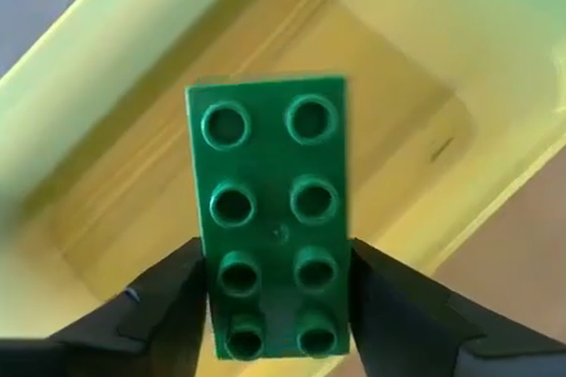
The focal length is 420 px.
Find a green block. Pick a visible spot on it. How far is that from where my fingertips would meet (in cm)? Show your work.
Where the fingertips would meet: pixel (282, 260), depth: about 11.0 cm
Green block: pixel (268, 125), depth: about 8.4 cm
Forward = object depth - fingertip depth = 8.4 - 11.0 = -2.6 cm
Right of the fingertips: about -0.5 cm
Down from the fingertips: about -3.1 cm
Distance = sqrt(forward^2 + right^2 + down^2) = sqrt((-2.6)^2 + (-0.5)^2 + (-3.1)^2) = 4.1 cm
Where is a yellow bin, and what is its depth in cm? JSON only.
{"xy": [43, 206], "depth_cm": 18.3}
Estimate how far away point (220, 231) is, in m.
0.090
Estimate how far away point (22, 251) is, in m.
0.176
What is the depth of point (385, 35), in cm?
17.2
